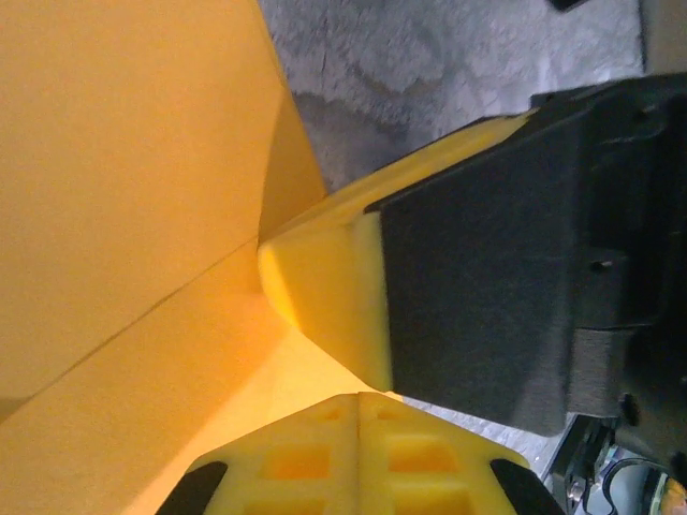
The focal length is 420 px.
How far from the camera would you say the surface at [195, 418] is? In centimeters, please.

9.7cm.

How far from the camera would you say the surface at [53, 376] is? In centimeters, please.

7.6cm.

How far from the camera would you say the surface at [469, 227] is? In centimeters, please.

6.7cm.

How far from the camera would you say the surface at [604, 379] is? In centimeters, please.

8.0cm.

